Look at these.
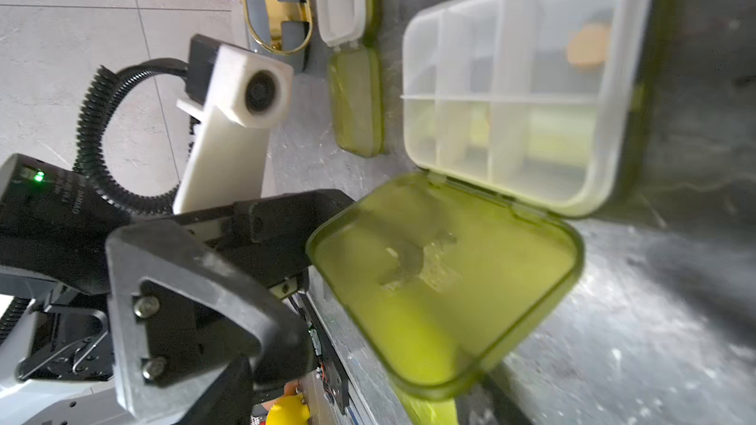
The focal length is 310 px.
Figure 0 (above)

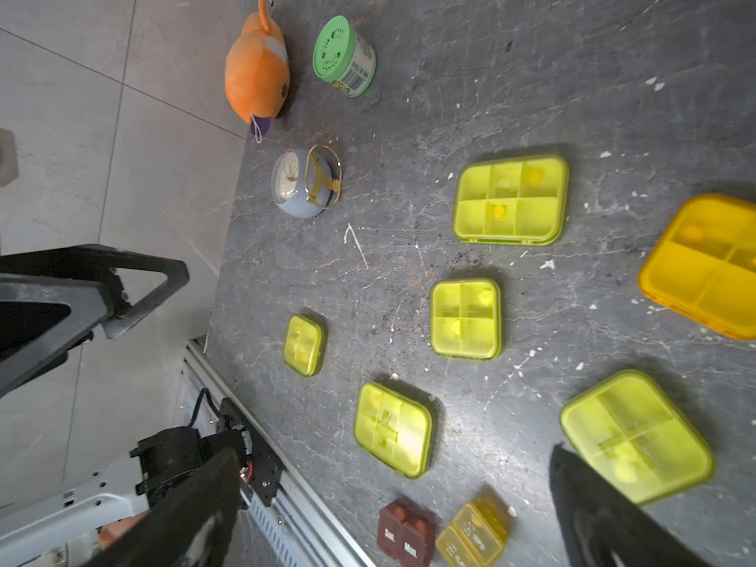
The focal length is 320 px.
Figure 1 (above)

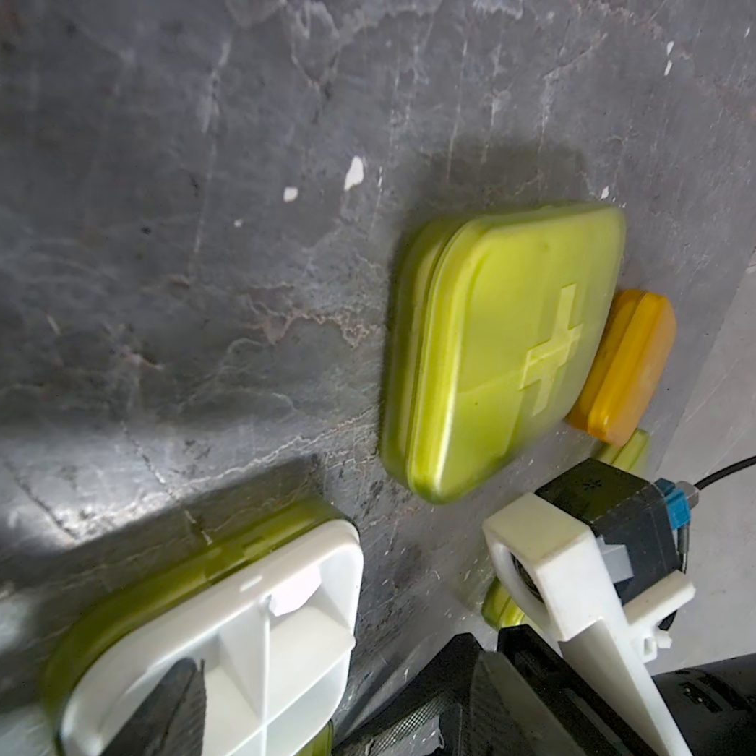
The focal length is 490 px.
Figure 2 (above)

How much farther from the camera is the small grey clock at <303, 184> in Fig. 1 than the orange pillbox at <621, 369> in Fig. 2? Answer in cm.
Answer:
17.8
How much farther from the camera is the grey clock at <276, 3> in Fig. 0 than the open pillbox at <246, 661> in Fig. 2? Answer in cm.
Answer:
17.9
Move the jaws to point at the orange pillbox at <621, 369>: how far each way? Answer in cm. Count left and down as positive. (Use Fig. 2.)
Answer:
[-13.4, -0.2]
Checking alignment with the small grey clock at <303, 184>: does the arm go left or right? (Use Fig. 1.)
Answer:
left
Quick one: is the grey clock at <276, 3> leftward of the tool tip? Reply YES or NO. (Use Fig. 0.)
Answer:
YES
